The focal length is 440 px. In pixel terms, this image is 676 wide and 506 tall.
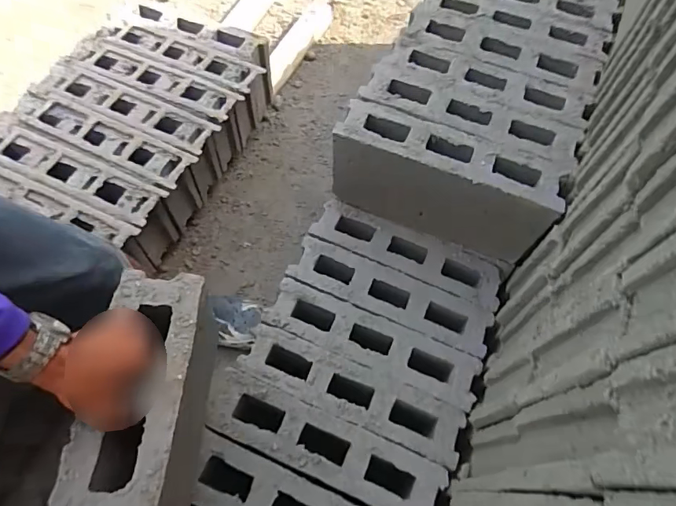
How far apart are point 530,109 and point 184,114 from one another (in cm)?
72.2

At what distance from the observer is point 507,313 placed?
773mm

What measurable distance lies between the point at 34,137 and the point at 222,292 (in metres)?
0.52

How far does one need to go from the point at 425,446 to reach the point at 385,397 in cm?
9.8

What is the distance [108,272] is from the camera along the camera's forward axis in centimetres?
54.4

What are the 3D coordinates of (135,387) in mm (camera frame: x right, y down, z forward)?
(-210, 140, 456)

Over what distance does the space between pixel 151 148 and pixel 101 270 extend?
481mm

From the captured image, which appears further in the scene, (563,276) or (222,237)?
(222,237)

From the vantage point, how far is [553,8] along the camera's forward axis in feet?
3.18

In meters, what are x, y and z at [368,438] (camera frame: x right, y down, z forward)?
(0.049, 0.301, 0.710)

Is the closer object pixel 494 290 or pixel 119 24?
pixel 494 290

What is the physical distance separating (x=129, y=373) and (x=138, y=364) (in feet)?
0.05

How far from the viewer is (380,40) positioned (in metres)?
1.56

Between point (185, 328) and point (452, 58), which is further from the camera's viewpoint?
point (452, 58)

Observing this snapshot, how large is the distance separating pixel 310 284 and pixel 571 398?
51.5 cm

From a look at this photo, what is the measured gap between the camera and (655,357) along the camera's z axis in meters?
0.31

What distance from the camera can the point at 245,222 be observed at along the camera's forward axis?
1.16m

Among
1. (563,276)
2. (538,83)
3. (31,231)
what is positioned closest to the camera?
(31,231)

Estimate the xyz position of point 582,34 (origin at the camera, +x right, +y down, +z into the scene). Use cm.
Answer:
(51.8, -46.5, 93.1)

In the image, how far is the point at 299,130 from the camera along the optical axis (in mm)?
1331

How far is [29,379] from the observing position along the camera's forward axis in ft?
1.23

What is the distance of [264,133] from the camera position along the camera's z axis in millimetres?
1311

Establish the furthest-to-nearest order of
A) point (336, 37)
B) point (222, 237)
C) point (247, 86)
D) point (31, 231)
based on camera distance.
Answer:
point (336, 37) > point (222, 237) > point (247, 86) > point (31, 231)
